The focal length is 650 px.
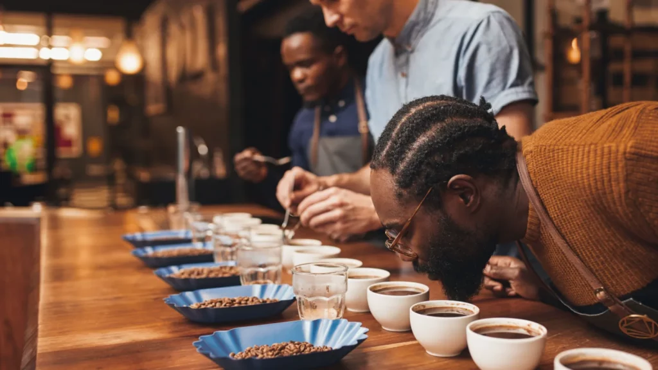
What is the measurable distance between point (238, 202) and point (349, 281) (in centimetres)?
525

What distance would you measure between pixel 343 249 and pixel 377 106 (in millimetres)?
639

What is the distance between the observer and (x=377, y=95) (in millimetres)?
2543

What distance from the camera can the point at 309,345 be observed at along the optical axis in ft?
3.59

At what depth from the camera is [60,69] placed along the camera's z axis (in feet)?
29.8

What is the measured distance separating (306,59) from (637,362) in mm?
2571

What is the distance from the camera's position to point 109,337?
1.31 metres

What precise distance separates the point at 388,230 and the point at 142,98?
32.9ft

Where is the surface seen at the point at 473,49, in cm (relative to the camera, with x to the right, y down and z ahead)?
(44, -42, 199)

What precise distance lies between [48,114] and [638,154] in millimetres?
8899

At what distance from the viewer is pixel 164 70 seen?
8.39 m

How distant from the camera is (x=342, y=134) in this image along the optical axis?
3.48m

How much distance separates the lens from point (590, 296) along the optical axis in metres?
1.18

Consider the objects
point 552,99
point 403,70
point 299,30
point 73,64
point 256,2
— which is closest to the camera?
point 403,70

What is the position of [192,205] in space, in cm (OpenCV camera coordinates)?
(-76, 12, 359)

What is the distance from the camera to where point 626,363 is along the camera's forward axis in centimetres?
90

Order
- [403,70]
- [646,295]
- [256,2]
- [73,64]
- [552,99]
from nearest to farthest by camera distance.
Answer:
[646,295]
[403,70]
[552,99]
[256,2]
[73,64]

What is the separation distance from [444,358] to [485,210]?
275 mm

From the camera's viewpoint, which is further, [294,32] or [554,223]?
[294,32]

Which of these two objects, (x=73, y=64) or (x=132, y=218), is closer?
(x=132, y=218)

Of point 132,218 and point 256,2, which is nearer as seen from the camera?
point 132,218

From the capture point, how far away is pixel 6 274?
3455mm

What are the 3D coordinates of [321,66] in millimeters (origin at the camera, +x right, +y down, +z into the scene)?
(-37, -599, 3271)
